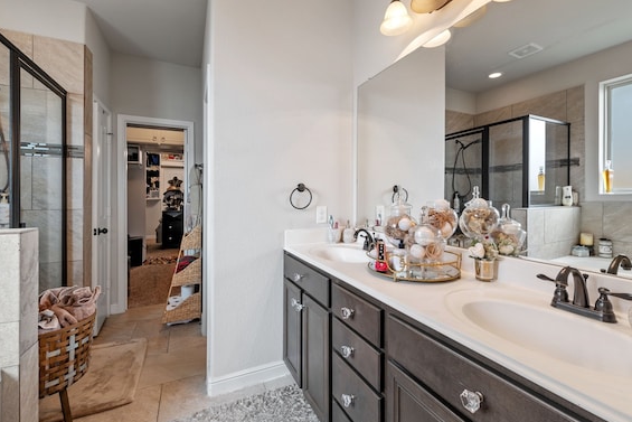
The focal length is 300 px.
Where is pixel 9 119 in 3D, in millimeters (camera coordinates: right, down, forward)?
(-1848, -559, 1860)

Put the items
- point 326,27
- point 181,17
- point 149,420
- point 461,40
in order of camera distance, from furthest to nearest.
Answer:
1. point 181,17
2. point 326,27
3. point 149,420
4. point 461,40

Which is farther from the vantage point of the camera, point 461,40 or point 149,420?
point 149,420

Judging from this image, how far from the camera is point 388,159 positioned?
6.38ft

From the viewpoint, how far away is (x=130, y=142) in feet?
20.6

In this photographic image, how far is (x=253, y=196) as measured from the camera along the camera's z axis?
1.92 m

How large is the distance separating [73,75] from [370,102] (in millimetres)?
2294

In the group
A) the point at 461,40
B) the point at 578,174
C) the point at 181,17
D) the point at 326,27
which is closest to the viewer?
the point at 578,174

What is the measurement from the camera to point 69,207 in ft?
7.88

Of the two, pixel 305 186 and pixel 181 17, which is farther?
pixel 181 17

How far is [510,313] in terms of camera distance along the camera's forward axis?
0.94m

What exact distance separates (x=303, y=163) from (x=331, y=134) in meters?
0.31

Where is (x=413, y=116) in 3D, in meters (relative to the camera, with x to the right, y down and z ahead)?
(0.58, -0.56, 1.72)

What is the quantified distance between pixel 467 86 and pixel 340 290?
109 centimetres

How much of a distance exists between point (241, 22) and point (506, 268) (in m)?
1.99

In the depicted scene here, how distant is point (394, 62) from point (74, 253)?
9.03 ft

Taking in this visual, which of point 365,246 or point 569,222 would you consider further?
point 365,246

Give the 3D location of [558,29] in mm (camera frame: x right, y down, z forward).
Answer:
(875, -652, 1012)

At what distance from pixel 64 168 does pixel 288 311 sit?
2.07m

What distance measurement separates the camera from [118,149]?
3.10m

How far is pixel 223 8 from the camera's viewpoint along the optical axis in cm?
181

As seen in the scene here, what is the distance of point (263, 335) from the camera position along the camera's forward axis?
1.98m

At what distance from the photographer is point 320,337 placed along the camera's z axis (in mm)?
1460
